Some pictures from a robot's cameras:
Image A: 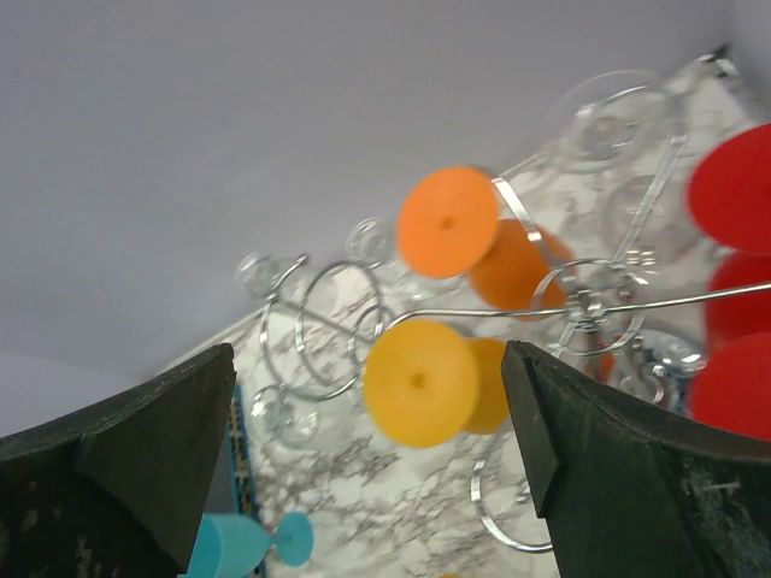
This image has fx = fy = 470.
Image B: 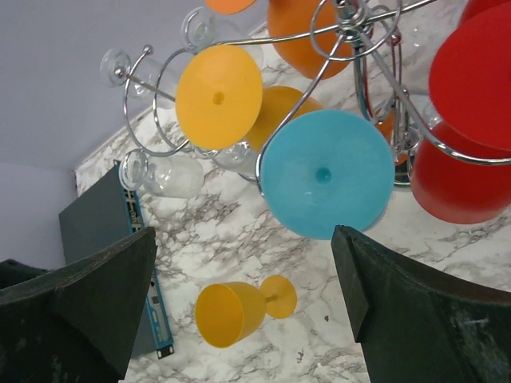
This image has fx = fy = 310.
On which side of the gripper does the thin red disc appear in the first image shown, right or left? right
